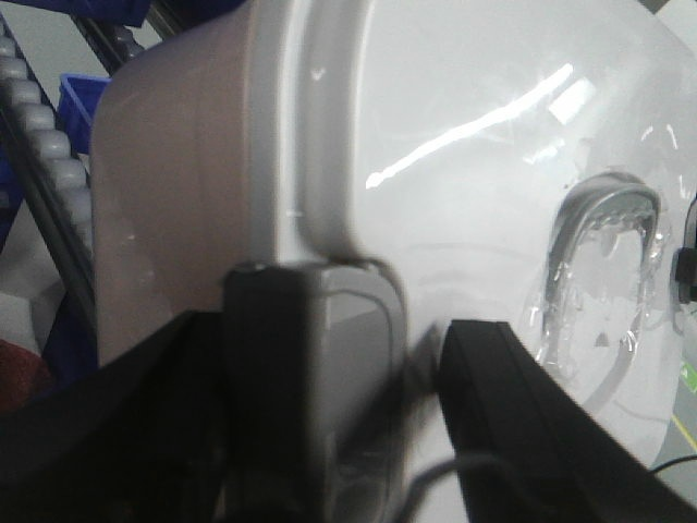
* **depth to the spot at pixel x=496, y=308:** 13cm.
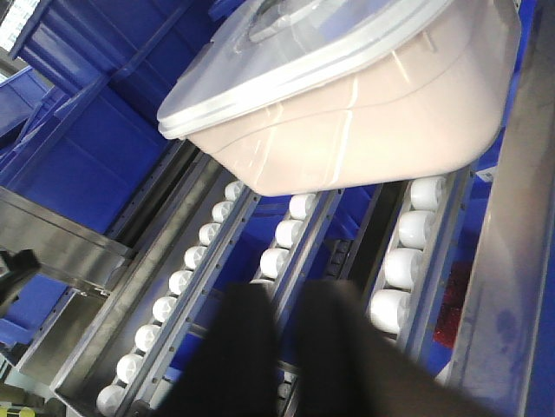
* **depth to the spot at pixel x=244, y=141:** 39cm.
